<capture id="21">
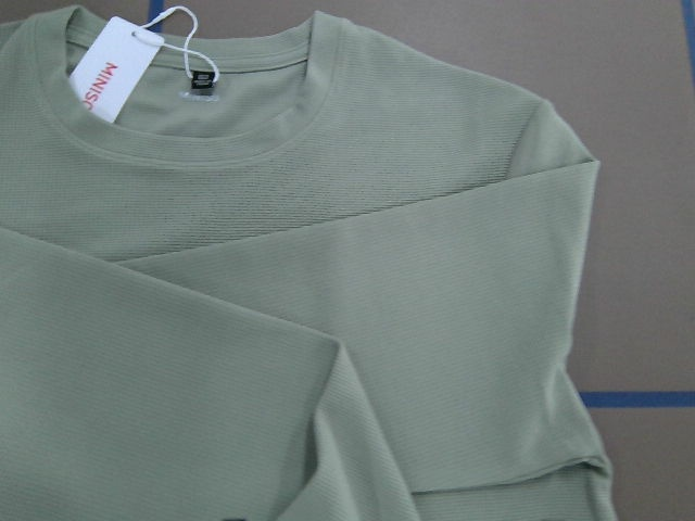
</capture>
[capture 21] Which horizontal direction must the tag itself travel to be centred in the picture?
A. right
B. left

A. right

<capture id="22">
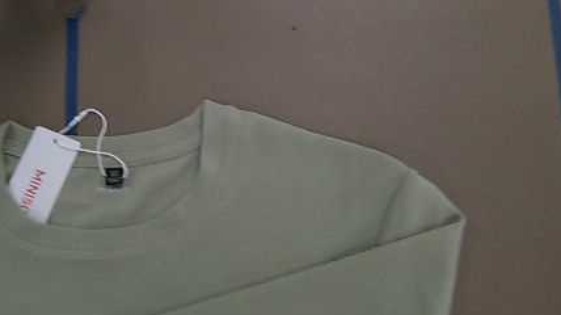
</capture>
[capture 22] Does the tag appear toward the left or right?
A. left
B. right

A. left

